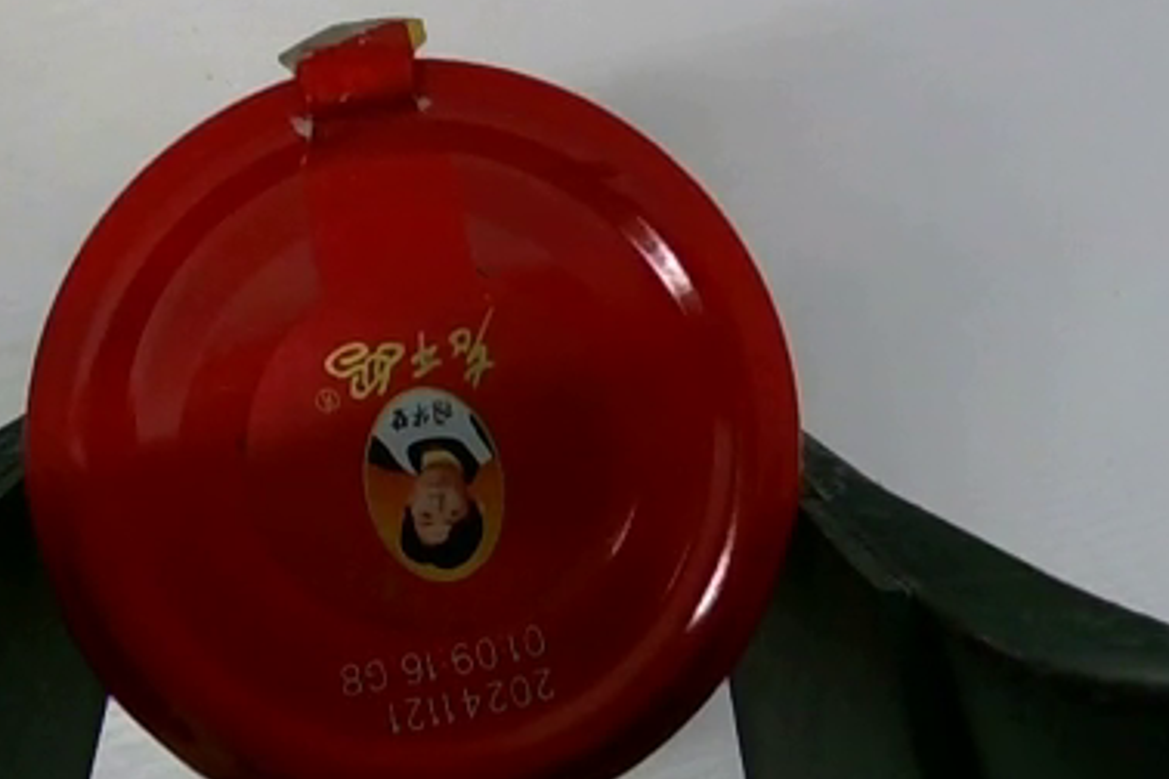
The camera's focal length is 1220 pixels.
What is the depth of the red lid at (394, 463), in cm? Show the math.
Actual size ≈ 6.5 cm
Edges: (139, 720), (685, 173)
Size in pixels = √((685 − 139)² + (720 − 173)²) = 773 px
Depth = focal length × actual size ÷ size in pixels = 1220 × 6.5 ÷ 773 = 10.3 cm
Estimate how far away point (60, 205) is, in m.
0.240
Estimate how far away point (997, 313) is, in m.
0.241
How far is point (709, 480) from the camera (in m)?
0.101
